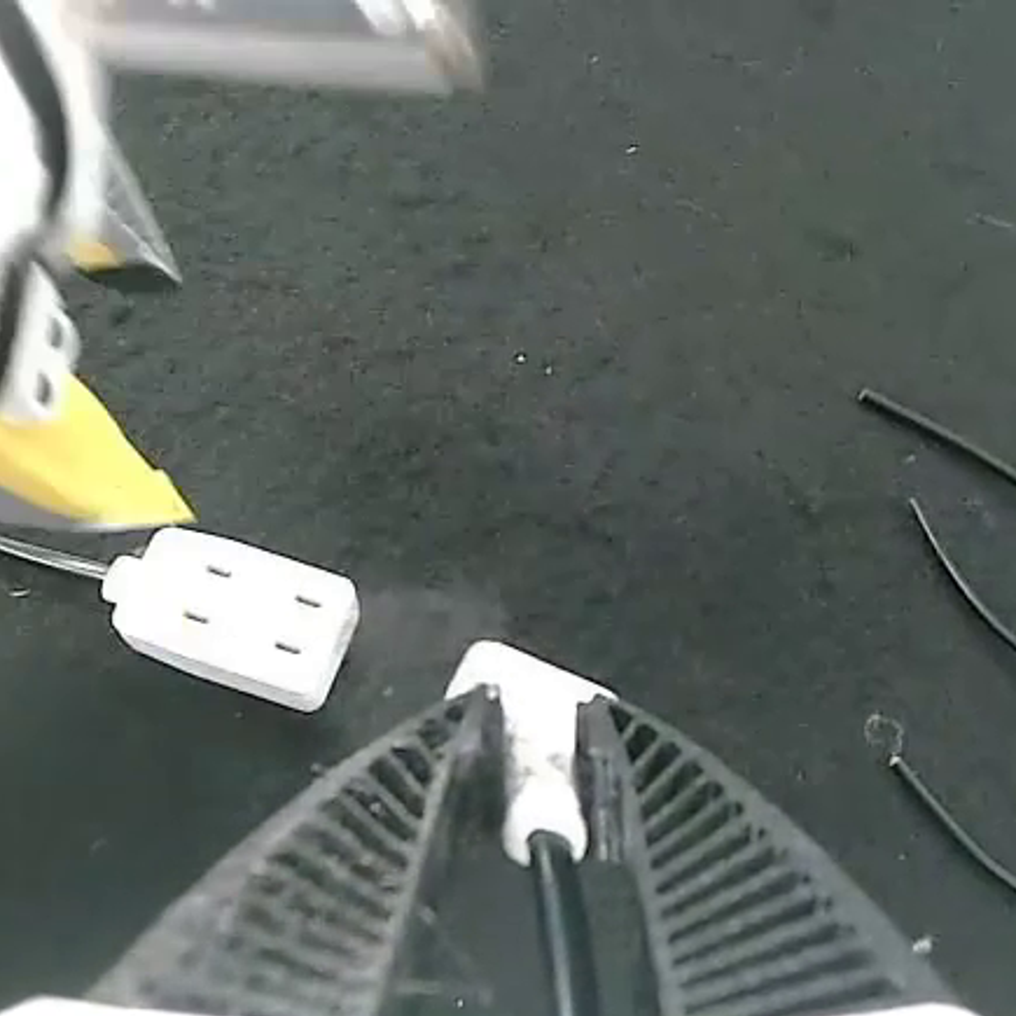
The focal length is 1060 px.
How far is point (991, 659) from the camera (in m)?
0.292
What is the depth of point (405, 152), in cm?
30.7
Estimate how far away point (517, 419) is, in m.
0.287
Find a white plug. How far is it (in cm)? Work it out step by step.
Pixel: (251, 620)
Edges: (108, 573), (343, 651)
Size in pixels = sqrt((343 - 108)**2 + (651 - 573)**2) = 248 px
Actual size ~ 5.5 cm
Depth = focal length * actual size / size in pixels = 1060 * 5.5 / 248 = 23.5 cm
